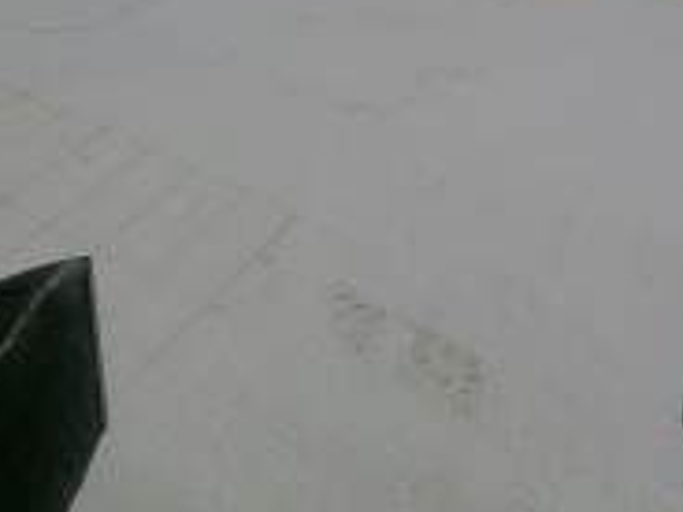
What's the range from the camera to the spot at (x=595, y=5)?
15.4 in
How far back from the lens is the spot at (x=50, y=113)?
11.1 in
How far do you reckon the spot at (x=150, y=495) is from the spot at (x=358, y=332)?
2.8 in
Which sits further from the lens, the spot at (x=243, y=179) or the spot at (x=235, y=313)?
the spot at (x=243, y=179)
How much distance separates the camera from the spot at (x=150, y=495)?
6.9 in
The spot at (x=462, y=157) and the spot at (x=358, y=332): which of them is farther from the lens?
the spot at (x=462, y=157)
